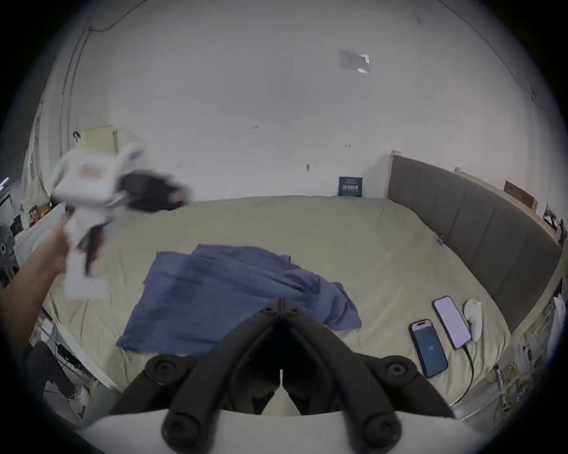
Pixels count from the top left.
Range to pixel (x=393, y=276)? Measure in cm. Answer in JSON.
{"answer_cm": 42.0}
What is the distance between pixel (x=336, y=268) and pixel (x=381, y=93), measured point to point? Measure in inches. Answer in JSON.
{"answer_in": 46.3}
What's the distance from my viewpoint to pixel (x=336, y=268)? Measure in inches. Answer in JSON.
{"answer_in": 18.8}
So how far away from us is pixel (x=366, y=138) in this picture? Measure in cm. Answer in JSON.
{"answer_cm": 94.2}
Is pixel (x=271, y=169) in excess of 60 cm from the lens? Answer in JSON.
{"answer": true}
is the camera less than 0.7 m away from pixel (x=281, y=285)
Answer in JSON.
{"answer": true}
